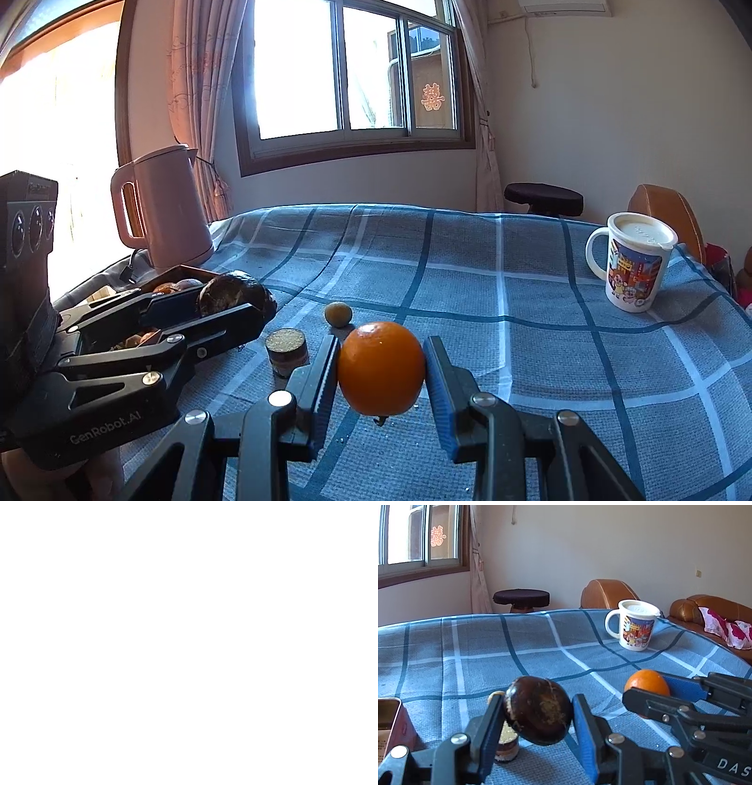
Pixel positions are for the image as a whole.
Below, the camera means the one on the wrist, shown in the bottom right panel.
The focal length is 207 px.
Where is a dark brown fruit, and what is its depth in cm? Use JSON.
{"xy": [537, 713], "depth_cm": 10.3}
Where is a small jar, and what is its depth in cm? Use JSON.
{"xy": [506, 749], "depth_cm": 17.2}
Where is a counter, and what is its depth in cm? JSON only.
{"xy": [462, 659], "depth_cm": 35.1}
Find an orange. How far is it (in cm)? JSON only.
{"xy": [647, 685], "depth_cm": 13.7}
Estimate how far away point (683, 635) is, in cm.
40.9
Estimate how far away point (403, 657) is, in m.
0.330
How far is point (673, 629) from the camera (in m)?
0.440
